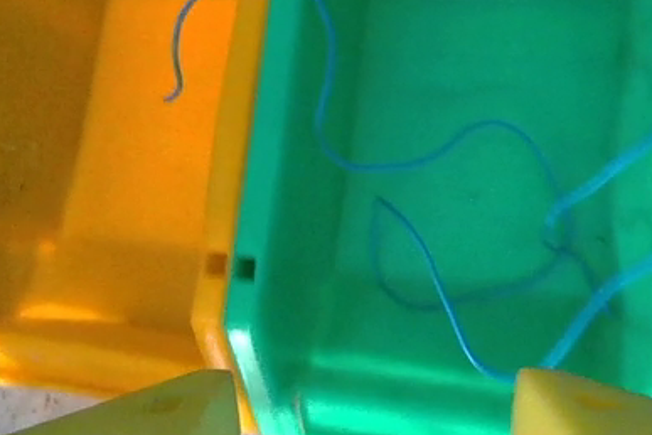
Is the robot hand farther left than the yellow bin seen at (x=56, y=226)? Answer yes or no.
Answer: No
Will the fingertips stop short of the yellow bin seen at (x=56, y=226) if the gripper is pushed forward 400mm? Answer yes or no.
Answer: No
